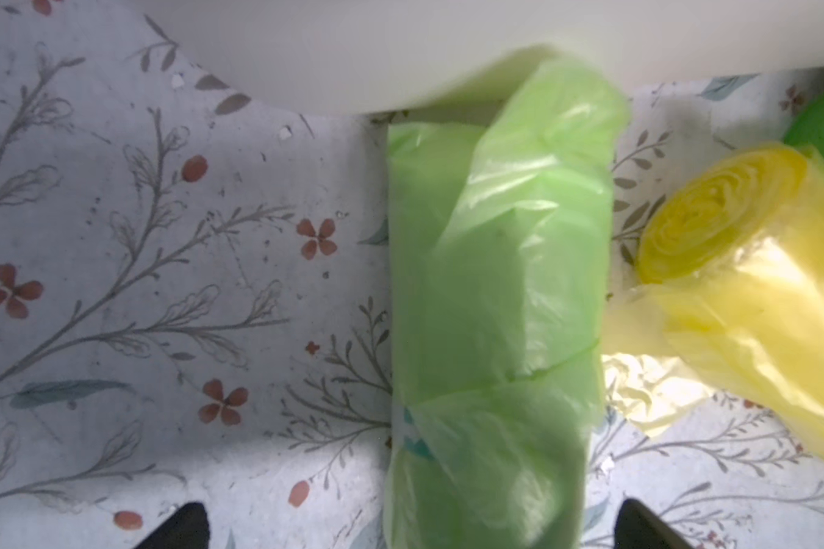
gripper move toward the green roll @ (499, 194)	0.019 m right, 0.066 m up, 0.022 m forward
